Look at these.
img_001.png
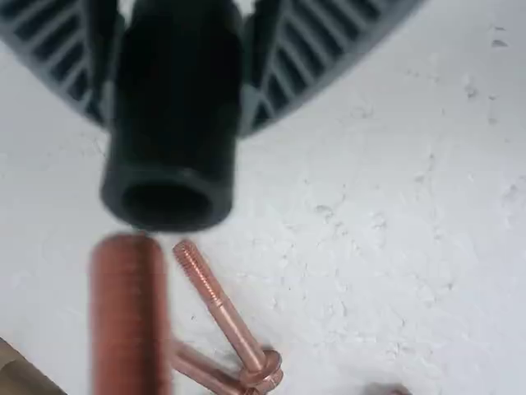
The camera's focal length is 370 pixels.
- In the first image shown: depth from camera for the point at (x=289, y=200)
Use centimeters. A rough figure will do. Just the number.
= 24
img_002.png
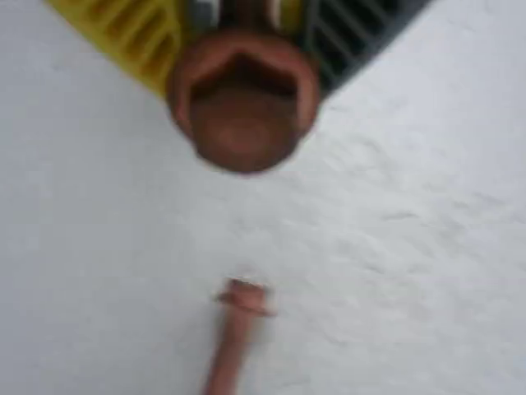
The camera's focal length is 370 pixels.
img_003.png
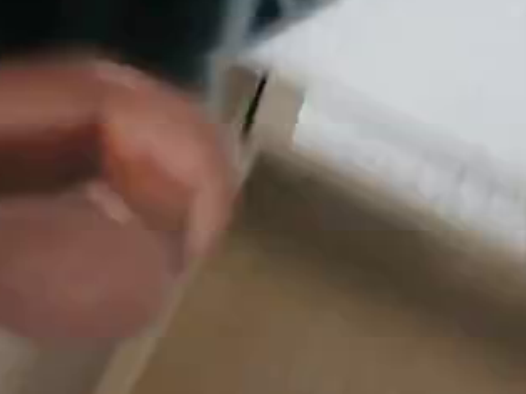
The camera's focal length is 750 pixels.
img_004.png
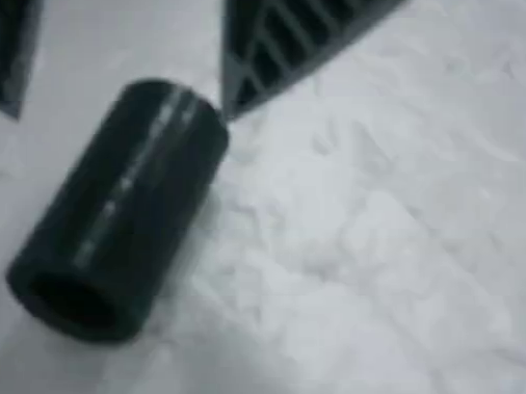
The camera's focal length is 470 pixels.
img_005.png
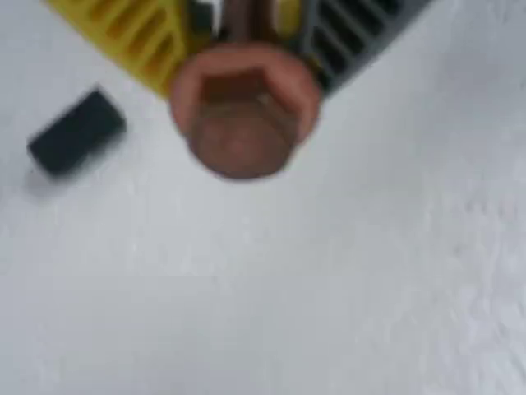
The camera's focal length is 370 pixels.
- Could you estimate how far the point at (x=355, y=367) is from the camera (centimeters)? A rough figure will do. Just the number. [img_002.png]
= 28
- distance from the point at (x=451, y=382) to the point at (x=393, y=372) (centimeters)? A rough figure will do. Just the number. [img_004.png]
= 2
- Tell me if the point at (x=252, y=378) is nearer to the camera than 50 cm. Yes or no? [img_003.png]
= yes
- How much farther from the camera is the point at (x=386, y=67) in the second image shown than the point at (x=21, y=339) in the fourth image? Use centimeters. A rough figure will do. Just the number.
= 13
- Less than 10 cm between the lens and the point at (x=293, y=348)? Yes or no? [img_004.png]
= no
